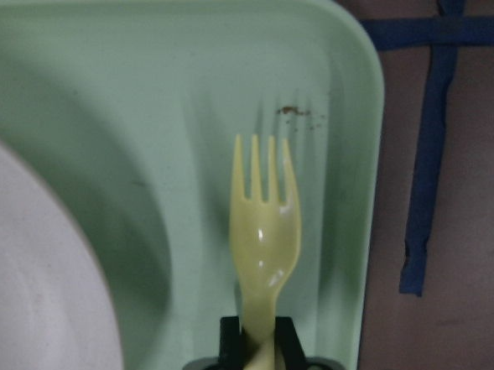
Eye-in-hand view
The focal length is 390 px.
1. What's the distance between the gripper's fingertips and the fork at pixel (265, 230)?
51 mm
